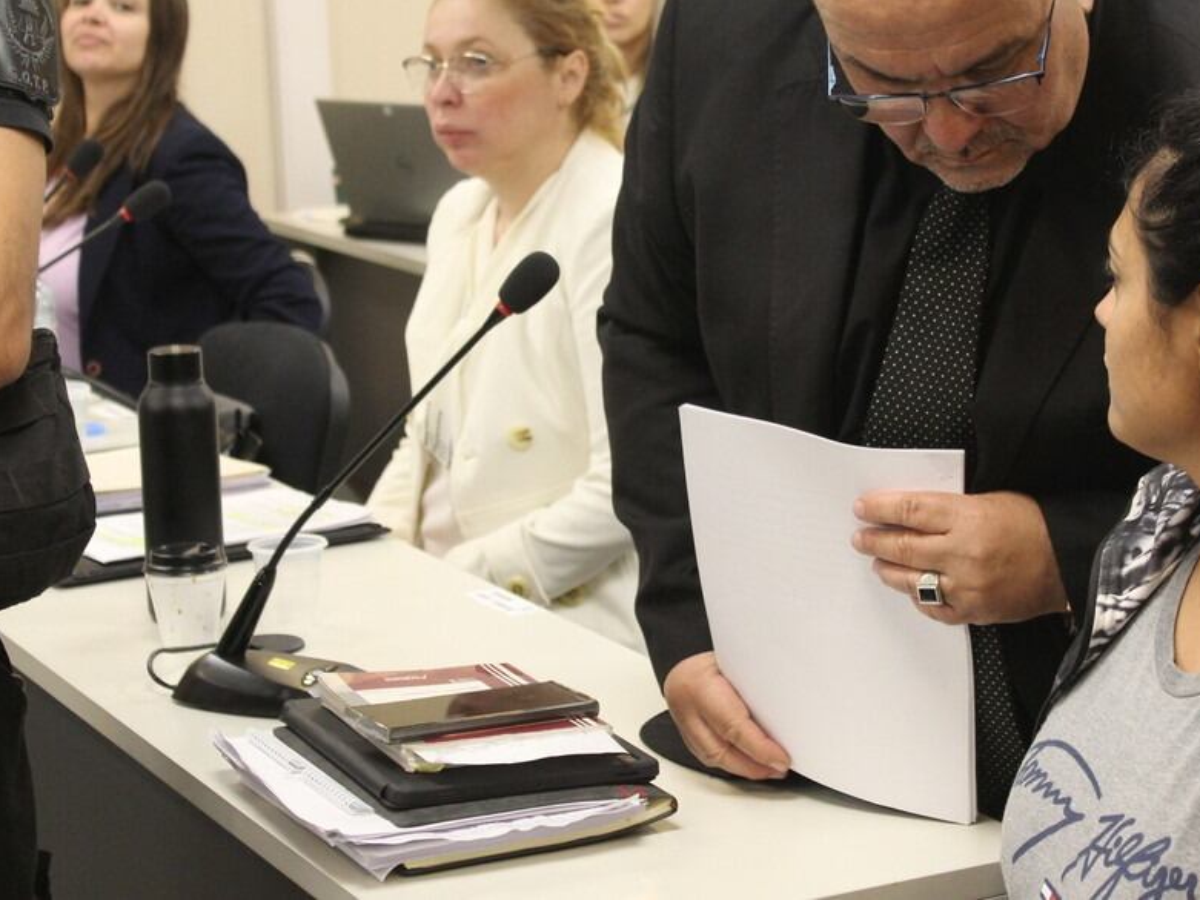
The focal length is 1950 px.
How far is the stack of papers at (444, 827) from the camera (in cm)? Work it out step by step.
Opposite edges: (214, 743), (676, 812)
Actual size ~ 37.7 cm
Size in pixels = sqrt((676 - 214)**2 + (812 - 743)**2) = 467 px
Distance from the camera = focal length * actual size / size in pixels = 1950 * 37.7 / 467 = 157.4 cm
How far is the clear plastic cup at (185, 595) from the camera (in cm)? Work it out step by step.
Opposite edges: (187, 544), (187, 649)
Actual size ~ 11.5 cm
Size in pixels = 649 - 544 = 105 px
Distance from the camera = focal length * actual size / size in pixels = 1950 * 11.5 / 105 = 213.6 cm
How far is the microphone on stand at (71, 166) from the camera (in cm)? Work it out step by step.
Opposite edges: (96, 138), (53, 201)
Actual size ~ 12.5 cm
Size in pixels = sqrt((96 - 53)**2 + (201 - 138)**2) = 76 px
Distance from the camera = focal length * actual size / size in pixels = 1950 * 12.5 / 76 = 320.7 cm
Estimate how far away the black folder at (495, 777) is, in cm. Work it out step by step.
Opposite edges: (284, 725), (657, 775)
Actual size ~ 31.0 cm
Size in pixels = sqrt((657 - 284)**2 + (775 - 725)**2) = 376 px
Distance from the camera = focal length * actual size / size in pixels = 1950 * 31.0 / 376 = 160.8 cm
